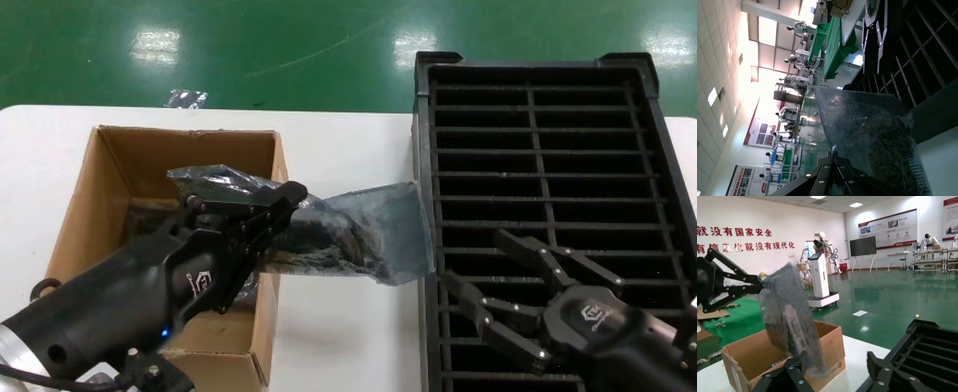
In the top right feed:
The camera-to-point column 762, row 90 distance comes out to 8.32 meters.
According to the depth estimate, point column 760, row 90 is 8.29 meters from the camera.
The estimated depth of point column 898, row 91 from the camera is 0.43 meters.
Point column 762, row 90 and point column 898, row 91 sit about 8.66 meters from each other.
